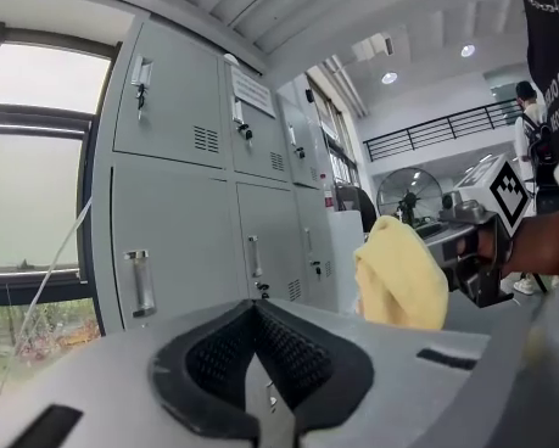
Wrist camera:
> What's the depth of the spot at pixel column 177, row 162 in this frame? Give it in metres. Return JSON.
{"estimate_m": 0.336}
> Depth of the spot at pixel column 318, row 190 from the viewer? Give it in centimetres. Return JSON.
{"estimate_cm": 89.5}
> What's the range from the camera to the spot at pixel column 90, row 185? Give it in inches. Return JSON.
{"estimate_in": 23.5}
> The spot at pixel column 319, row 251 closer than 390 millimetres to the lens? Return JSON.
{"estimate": false}
